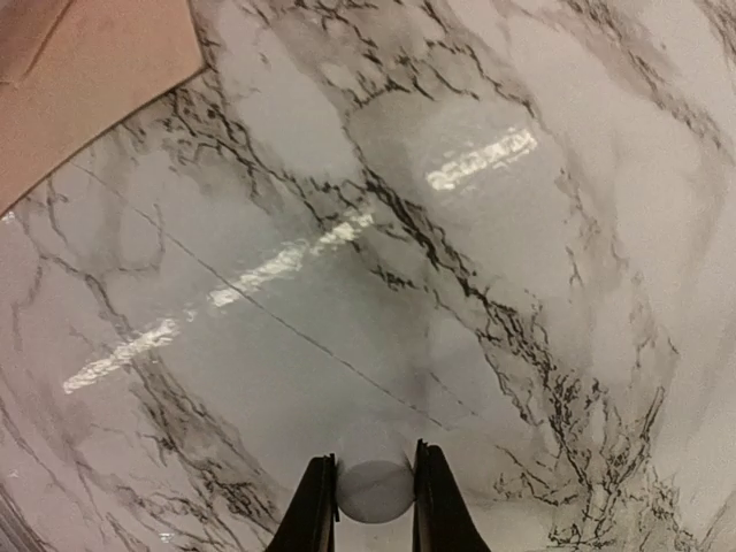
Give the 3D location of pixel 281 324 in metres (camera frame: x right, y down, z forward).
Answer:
(-0.024, 0.016, 0.119)

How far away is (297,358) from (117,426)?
0.090 meters

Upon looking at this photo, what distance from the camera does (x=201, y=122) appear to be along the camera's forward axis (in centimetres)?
11.3

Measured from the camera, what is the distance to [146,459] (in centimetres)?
13.6

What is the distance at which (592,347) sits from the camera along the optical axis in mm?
110

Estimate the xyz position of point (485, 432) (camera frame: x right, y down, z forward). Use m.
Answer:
(0.041, 0.052, 0.118)

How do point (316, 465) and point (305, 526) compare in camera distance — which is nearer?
point (305, 526)

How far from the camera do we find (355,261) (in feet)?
0.373

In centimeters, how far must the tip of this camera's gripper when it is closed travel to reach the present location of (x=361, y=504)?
1.2

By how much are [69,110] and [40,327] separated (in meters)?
0.092

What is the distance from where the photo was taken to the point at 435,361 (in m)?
0.116

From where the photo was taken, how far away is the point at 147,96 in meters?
0.113

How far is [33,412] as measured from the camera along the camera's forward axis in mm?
144

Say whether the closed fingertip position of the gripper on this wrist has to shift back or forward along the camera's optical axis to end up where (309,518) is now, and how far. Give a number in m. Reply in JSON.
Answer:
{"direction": "back", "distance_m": 0.027}

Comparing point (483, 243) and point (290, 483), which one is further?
point (290, 483)

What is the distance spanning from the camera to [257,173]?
4.45 inches

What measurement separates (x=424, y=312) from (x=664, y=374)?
9.1 centimetres

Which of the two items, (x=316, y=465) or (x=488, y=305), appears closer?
(x=316, y=465)

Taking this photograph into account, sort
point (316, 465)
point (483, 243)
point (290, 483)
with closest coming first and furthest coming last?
point (316, 465)
point (483, 243)
point (290, 483)

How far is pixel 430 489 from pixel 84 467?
0.558 feet

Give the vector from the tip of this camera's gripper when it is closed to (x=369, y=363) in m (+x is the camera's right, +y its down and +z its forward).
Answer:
(0.002, -0.024, 0.025)

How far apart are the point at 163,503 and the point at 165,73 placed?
0.171 metres

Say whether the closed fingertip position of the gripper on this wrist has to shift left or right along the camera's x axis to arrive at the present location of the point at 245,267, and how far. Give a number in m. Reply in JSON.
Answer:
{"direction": "left", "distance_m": 0.036}

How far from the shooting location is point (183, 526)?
141mm

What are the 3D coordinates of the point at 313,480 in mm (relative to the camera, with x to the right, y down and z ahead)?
(-10, 45, 79)

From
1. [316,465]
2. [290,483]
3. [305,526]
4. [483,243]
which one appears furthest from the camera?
[290,483]

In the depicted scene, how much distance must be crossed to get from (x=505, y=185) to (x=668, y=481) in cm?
14.1
